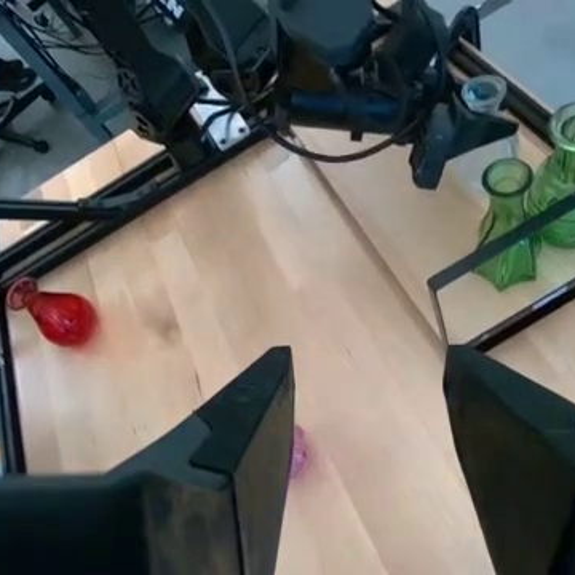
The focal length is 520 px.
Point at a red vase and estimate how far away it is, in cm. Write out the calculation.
Location: (64, 313)
Edge pixels: (7, 298), (93, 328)
Apparent span = √((93 - 7)² + (328 - 298)²) = 91 px
Actual span ≈ 10.4 cm
Distance = focal length × actual span / apparent span = 520 × 10.4 / 91 = 59.4 cm
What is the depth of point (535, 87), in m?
1.728
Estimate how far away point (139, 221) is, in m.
0.743
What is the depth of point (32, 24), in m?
2.279
